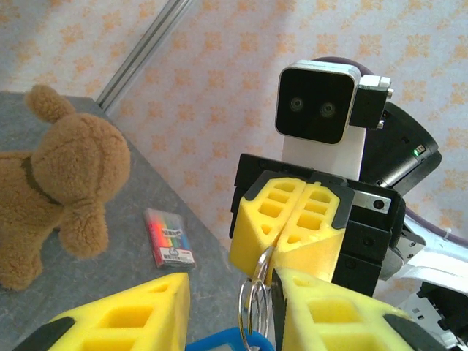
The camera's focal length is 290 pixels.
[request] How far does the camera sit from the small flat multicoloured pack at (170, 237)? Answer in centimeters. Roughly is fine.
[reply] around 61 cm
